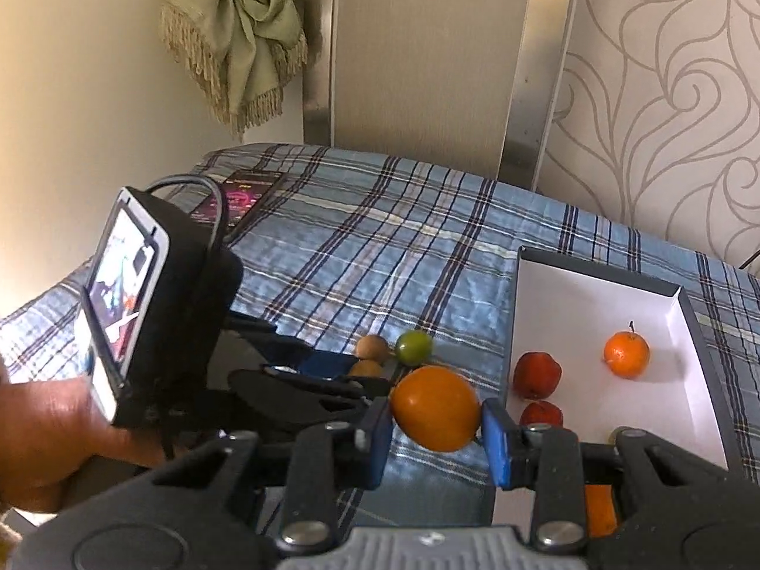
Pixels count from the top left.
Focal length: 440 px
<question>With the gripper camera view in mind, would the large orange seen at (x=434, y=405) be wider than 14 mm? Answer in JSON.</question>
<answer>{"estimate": true}</answer>
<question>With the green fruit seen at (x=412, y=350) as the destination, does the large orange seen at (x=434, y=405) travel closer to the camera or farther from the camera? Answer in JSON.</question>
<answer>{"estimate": "farther"}</answer>
